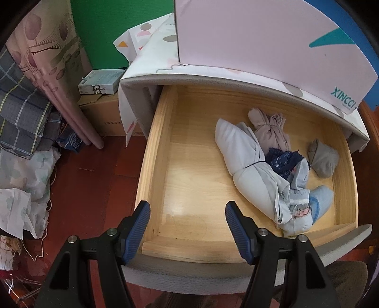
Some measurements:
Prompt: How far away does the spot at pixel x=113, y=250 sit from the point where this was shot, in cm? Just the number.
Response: 5.8

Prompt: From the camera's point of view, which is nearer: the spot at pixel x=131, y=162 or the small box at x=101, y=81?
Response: small box at x=101, y=81

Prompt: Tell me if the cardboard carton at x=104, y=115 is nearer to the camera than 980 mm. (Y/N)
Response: Y

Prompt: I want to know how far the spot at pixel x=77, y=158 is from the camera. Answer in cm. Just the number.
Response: 61.2

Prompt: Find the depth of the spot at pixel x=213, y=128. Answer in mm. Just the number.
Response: 275

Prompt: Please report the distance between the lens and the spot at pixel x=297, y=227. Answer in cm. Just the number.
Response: 16.6

